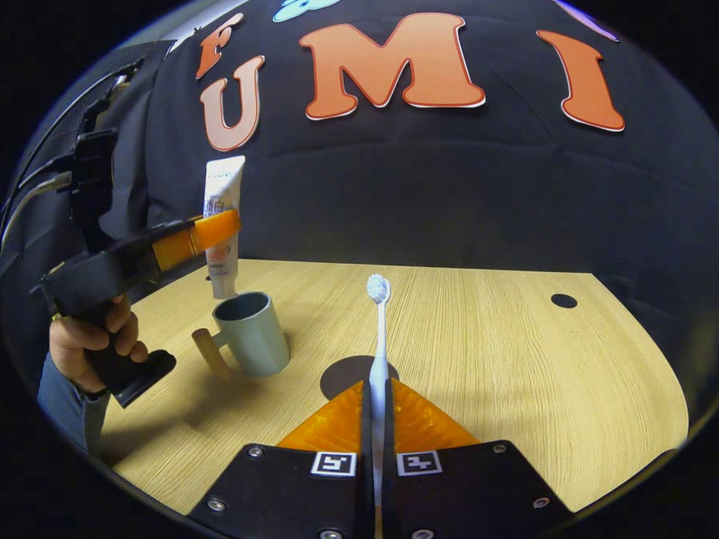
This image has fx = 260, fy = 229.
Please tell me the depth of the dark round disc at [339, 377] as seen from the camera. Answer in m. 0.271 m
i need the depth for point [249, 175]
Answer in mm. 606 mm
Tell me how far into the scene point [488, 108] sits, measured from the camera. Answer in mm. 324 mm
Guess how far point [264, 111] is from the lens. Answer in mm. 489 mm
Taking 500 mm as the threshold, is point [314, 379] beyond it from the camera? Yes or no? no
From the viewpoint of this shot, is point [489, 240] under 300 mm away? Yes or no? no
